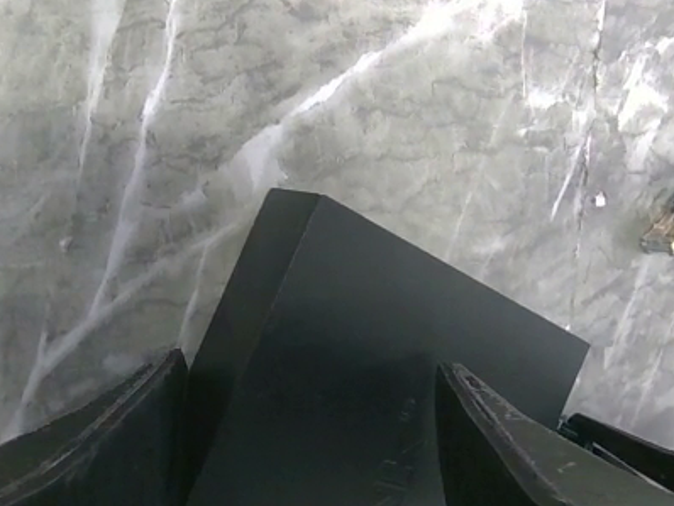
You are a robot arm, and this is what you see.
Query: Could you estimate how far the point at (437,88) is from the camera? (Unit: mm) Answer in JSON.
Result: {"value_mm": 179}
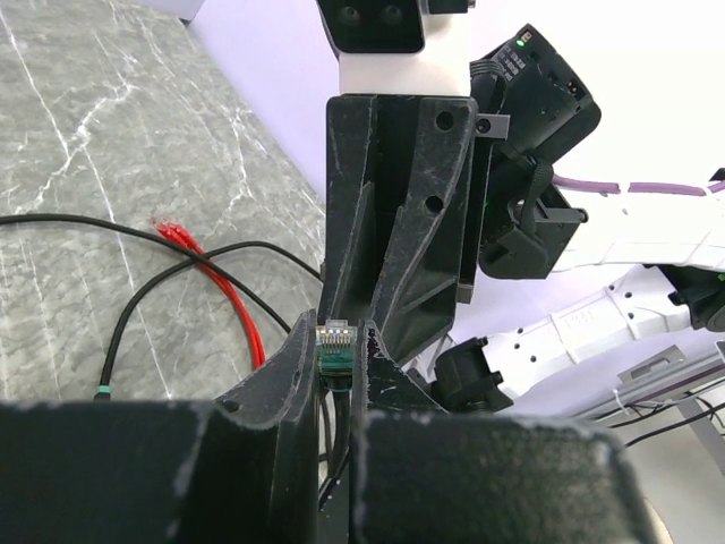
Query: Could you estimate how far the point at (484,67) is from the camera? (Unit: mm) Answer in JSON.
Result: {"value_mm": 243}
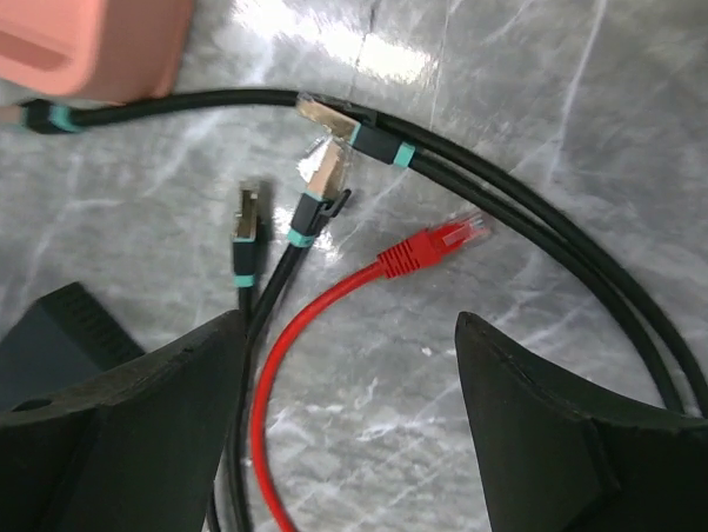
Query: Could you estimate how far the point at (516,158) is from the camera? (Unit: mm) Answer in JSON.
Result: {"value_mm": 164}
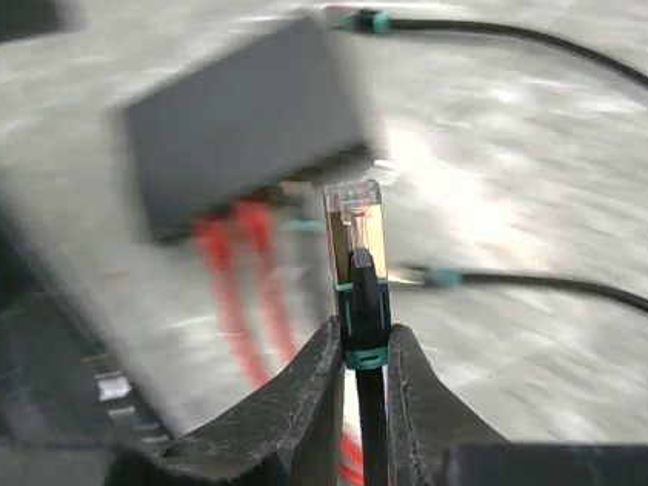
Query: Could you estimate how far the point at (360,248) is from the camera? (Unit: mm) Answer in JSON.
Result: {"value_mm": 130}
